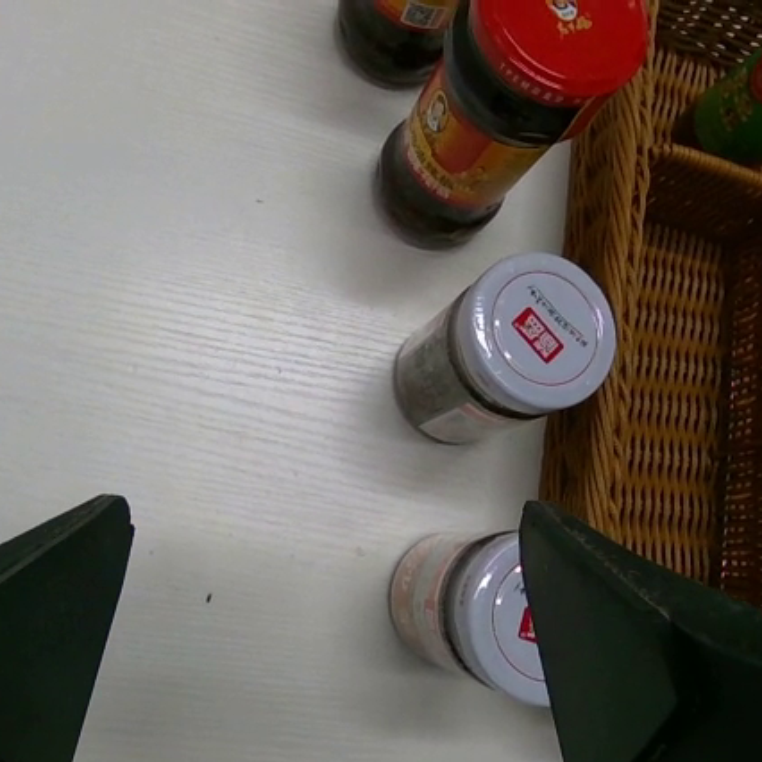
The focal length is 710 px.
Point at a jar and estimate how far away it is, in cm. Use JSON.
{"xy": [521, 349], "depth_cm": 25.7}
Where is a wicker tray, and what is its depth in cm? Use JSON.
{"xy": [750, 448], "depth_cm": 35.1}
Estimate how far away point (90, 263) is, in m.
0.32
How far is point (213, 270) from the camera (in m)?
0.33
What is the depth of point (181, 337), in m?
0.32
